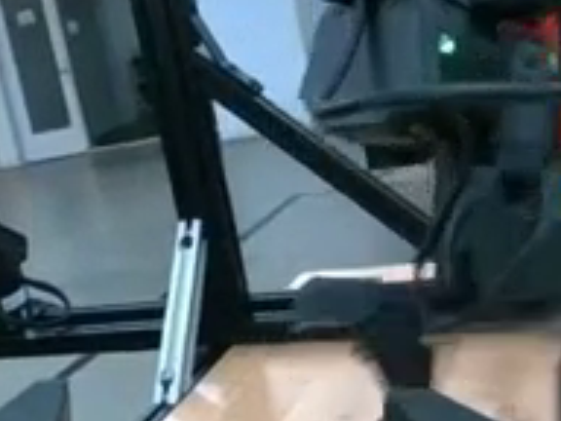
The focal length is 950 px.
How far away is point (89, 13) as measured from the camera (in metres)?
5.20

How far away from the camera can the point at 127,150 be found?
17.474 ft

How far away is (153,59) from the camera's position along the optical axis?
708mm

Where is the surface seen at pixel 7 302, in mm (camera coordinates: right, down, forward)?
(-253, 85, 845)

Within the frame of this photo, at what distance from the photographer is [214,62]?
708 millimetres

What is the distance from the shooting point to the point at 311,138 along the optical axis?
0.71m

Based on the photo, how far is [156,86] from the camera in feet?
2.34

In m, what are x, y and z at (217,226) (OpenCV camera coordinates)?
(-0.051, 0.013, 0.740)

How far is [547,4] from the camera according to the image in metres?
0.42

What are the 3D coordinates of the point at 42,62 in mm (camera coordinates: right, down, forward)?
(-1356, -838, 5252)

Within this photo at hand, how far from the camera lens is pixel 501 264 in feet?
1.33

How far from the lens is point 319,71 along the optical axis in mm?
400
